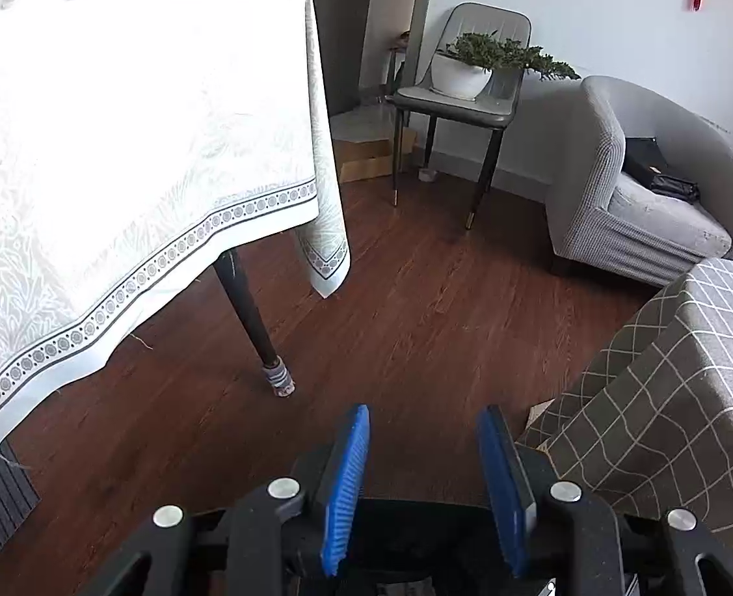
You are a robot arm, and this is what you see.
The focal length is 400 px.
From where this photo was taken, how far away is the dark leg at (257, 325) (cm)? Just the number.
67.5

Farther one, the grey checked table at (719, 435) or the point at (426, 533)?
point at (426, 533)

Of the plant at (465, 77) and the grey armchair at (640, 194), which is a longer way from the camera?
plant

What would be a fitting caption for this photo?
A gripper with blue-padded fingers faces the dark wooden floor of a furnished room.

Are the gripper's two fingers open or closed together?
The fingers are open, with a gap between them.

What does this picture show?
It shows a room with a reddish-brown wood floor, a table under a white patterned cloth, a potted plant on a chair, a grey armchair and something draped in grey checked fabric, seen from above a gripper.

